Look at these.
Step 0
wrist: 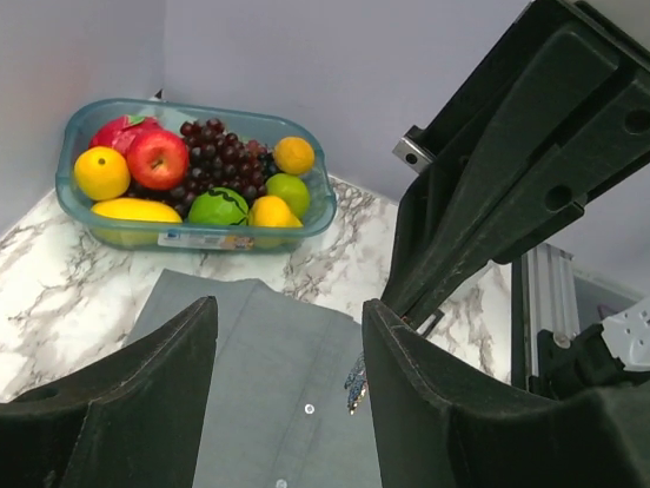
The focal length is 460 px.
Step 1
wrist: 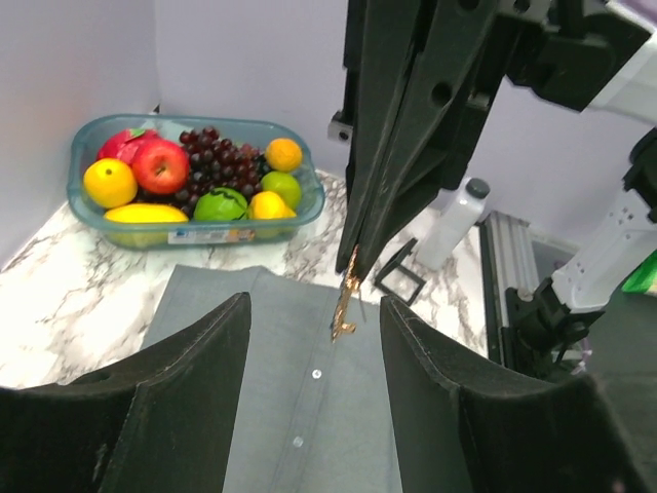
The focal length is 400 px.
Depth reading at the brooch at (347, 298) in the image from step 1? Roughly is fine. around 6 inches
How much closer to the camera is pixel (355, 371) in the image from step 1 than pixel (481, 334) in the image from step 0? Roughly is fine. 6 inches
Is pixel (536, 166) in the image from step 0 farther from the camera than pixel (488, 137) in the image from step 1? nope
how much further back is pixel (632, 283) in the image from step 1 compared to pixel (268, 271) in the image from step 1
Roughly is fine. around 8 inches
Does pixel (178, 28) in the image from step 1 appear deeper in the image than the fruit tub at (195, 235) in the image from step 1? yep
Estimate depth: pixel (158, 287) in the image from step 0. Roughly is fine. around 23 inches
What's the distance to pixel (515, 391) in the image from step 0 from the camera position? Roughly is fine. around 3 inches
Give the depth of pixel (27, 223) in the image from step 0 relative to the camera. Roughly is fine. around 23 inches
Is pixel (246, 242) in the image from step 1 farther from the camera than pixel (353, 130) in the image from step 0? nope
